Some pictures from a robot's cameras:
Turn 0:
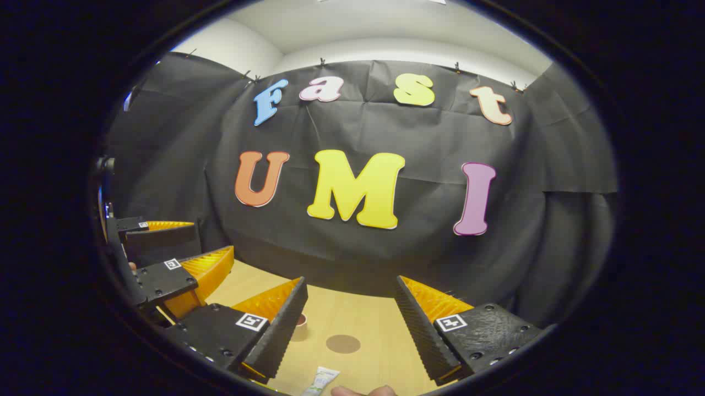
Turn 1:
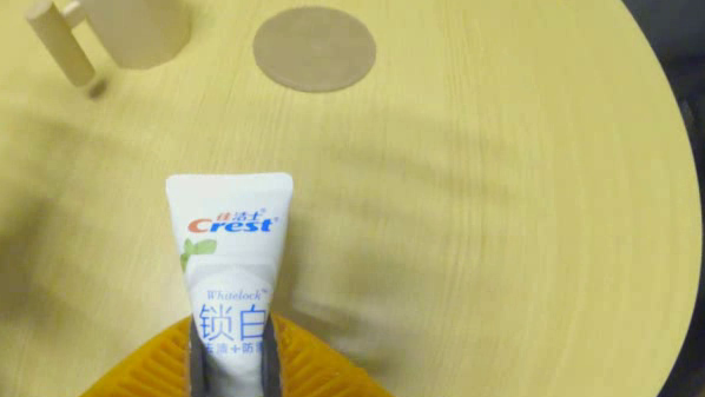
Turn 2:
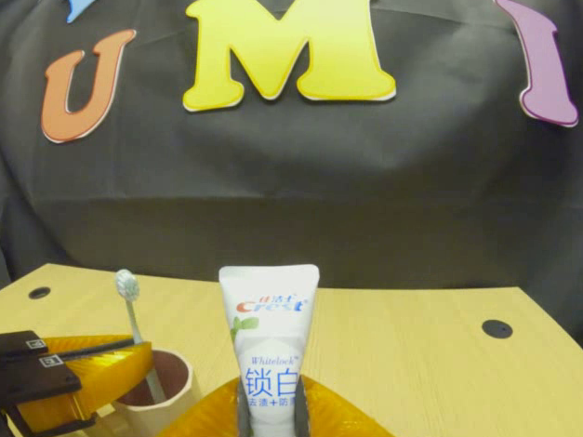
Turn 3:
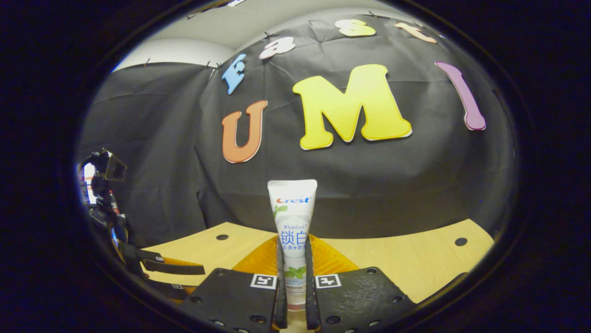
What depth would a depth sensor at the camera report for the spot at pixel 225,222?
Its depth is about 0.745 m.
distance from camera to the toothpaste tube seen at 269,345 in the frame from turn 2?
Looks like 0.118 m.
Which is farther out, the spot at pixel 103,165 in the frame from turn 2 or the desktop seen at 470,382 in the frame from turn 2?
The spot at pixel 103,165 in the frame from turn 2 is further away.
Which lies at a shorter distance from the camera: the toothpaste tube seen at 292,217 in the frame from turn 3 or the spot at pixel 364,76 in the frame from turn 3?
The closer one is the toothpaste tube seen at 292,217 in the frame from turn 3.
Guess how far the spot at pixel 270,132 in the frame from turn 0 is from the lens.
That's 0.714 m.
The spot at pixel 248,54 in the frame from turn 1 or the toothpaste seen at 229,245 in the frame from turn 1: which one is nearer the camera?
The toothpaste seen at 229,245 in the frame from turn 1, by the look of it.
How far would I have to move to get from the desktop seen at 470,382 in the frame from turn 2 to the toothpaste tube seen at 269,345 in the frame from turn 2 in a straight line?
That's roughly 0.318 m.
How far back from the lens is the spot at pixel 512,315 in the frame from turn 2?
0.385 m, roughly.
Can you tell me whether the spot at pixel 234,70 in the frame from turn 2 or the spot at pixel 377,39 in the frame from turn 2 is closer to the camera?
That would be the spot at pixel 377,39 in the frame from turn 2.
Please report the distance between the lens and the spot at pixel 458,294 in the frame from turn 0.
The spot at pixel 458,294 in the frame from turn 0 sits about 0.495 m away.
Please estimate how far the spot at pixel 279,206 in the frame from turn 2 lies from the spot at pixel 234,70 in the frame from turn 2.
The distance is about 0.289 m.
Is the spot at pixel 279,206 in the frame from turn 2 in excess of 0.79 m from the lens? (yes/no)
No.
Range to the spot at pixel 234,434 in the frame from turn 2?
Estimated at 0.073 m.
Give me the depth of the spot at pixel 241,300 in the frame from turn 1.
The spot at pixel 241,300 in the frame from turn 1 sits about 0.127 m away.
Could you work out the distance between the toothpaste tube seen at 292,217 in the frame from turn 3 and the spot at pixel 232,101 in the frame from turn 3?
Close to 0.861 m.
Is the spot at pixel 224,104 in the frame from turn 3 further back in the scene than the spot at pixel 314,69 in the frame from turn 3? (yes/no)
Yes.
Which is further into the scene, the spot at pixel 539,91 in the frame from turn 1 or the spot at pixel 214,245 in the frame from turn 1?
Probably the spot at pixel 539,91 in the frame from turn 1.
